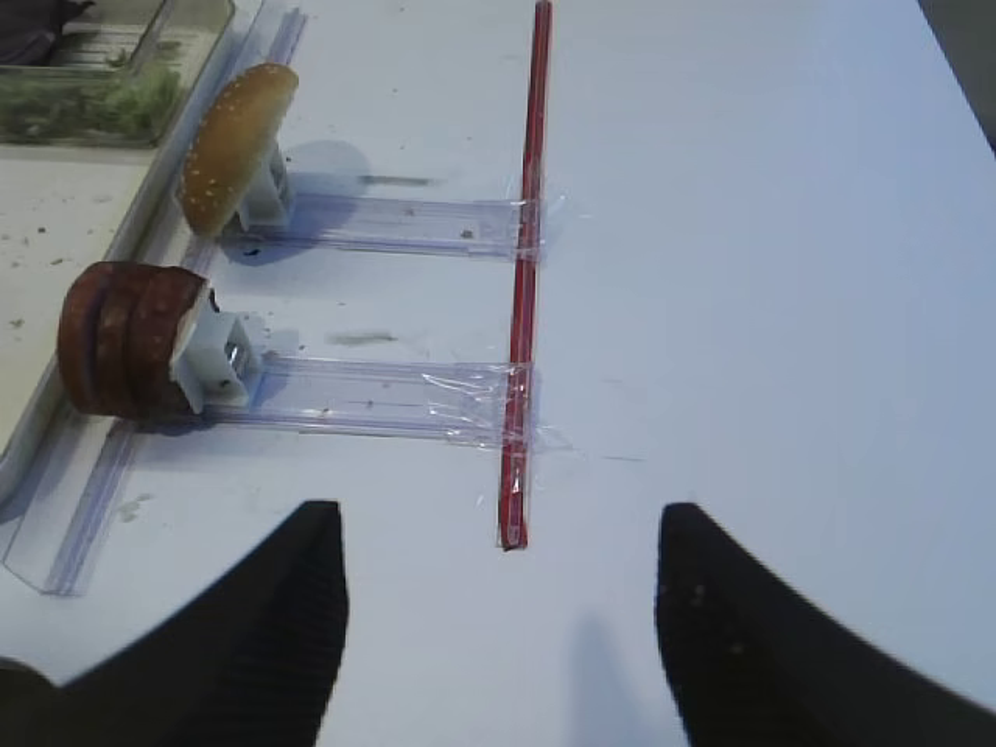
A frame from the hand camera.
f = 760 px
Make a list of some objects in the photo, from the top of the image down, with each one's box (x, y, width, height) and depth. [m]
dark red strip: [498, 0, 54, 551], 0.335 m
clear plastic container: [0, 0, 233, 148], 0.397 m
white tray: [0, 23, 233, 480], 0.403 m
green lettuce: [0, 56, 181, 89], 0.411 m
sesame burger bun: [179, 62, 120, 176], 0.329 m
clear plastic rail: [221, 193, 302, 67], 0.406 m
brown toy burger patty: [56, 261, 149, 158], 0.289 m

